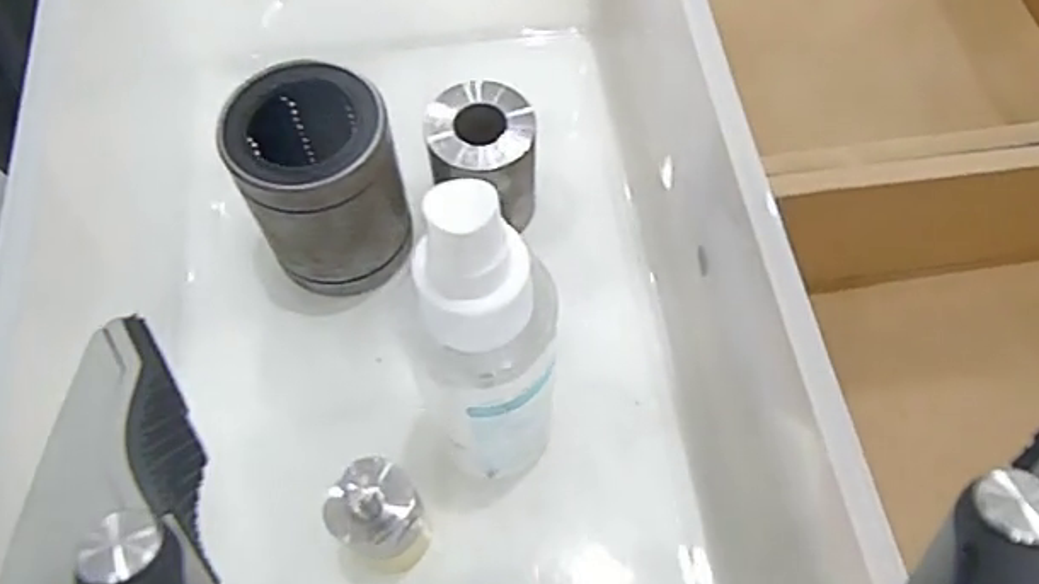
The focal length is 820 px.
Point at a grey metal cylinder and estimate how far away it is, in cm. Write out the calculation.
Position in the image: (304, 140)
Edge pixels: (285, 63), (341, 293)
Span in the image = sqrt((341 - 285)^2 + (293 - 63)^2) = 237 px
Actual span: about 8.0 cm
Distance from the camera = focal length * actual span / span in the image = 820 * 8.0 / 237 = 27.7 cm
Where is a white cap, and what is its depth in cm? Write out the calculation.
Position in the image: (470, 259)
Edge pixels: (413, 265), (532, 265)
Span in the image = 532 - 413 = 119 px
Actual span: about 2.6 cm
Distance from the camera = focal length * actual span / span in the image = 820 * 2.6 / 119 = 17.9 cm
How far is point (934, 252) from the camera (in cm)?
30.2
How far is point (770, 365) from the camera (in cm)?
21.1
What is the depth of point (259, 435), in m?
0.27
